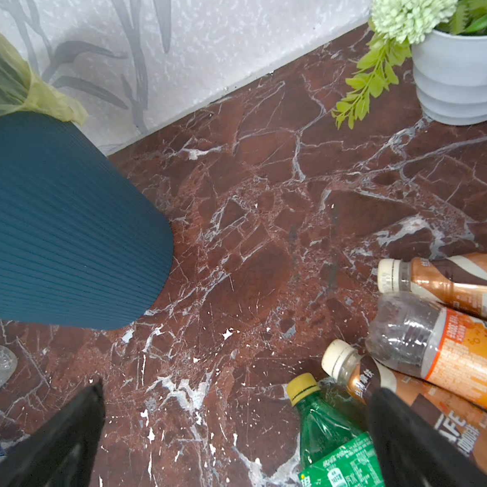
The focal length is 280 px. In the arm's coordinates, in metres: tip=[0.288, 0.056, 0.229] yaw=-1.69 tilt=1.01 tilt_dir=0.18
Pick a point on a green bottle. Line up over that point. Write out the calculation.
Green bottle: pixel (328, 433)
Where the gripper would land: (330, 397)
Error right in the image ≈ -0.002 m
Error up in the image ≈ -0.025 m
Image right, in the arm's axes = (cos(yaw), sin(yaw)) = (cos(-1.69), sin(-1.69)) = (-0.119, -0.993)
Image up, in the arm's axes = (-sin(yaw), cos(yaw)) = (0.993, -0.119)
Move = error right · image right + error up · image up = -0.002 · (-0.119, -0.993) + (-0.025) · (0.993, -0.119) = (-0.025, 0.005) m
New position = tip + move = (0.288, 0.056) + (-0.025, 0.005) = (0.263, 0.061) m
Length of the move = √((-0.025)² + 0.005²) = 0.025 m
Lined up before the move (within 0.02 m)? 0.025 ≥ 0.02, so no
